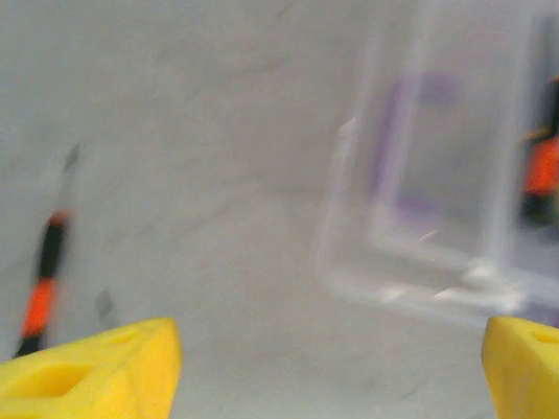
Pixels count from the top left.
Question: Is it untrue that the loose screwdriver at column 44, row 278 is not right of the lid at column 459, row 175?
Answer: No

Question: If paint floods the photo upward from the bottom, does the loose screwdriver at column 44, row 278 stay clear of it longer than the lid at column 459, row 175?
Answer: No

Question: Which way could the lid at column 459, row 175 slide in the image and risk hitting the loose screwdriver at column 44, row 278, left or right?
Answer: Left

